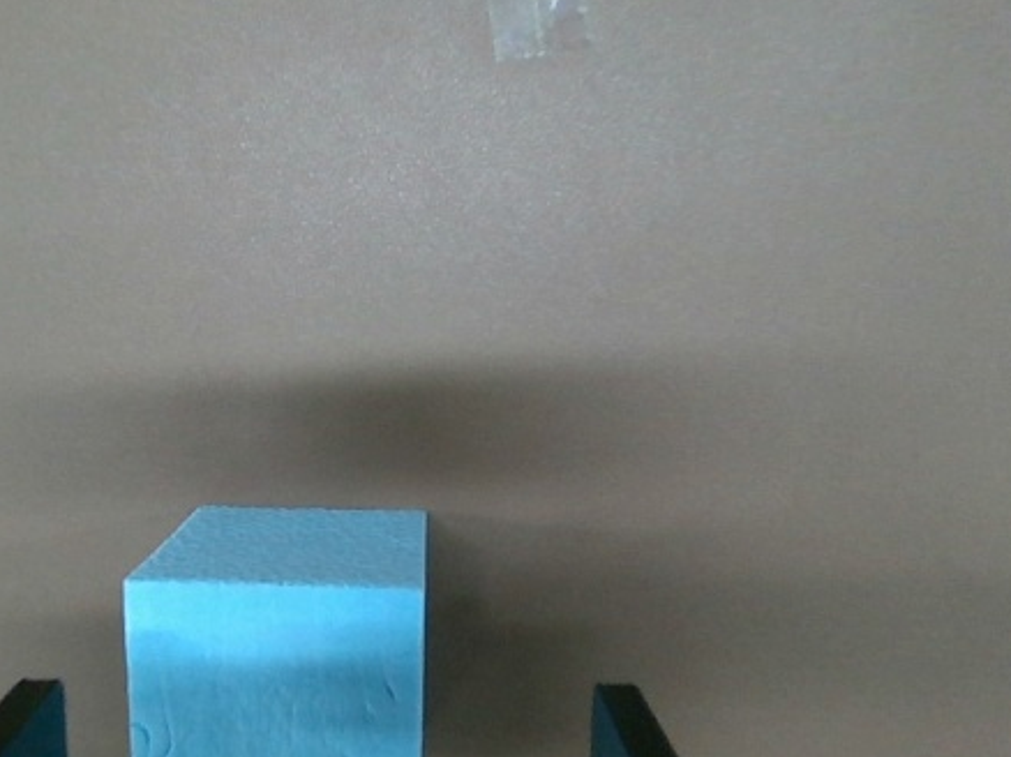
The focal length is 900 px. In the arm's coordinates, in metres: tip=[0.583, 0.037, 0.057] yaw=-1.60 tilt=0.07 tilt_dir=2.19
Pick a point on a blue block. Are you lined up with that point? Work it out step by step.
Blue block: at (278, 711)
Going straight down, the gripper lands at: (338, 673)
Offset right in the image ≈ -0.012 m
Offset up in the image ≈ -0.008 m
Image right, in the arm's axes = (cos(yaw), sin(yaw)) = (cos(-1.60), sin(-1.60)) = (-0.029, -1.000)
Image up, in the arm's axes = (-sin(yaw), cos(yaw)) = (1.000, -0.029)
Move = offset right × image right + offset up × image up = -0.012 × (-0.029, -1.000) + (-0.008) × (1.000, -0.029) = (-0.008, 0.012) m
Target = tip + move = (0.583, 0.037) + (-0.008, 0.012) = (0.575, 0.049) m
Length of the move = √((-0.008)² + 0.012²) = 0.014 m
Lined up (within 0.02 m)? 0.014 < 0.02, so yes
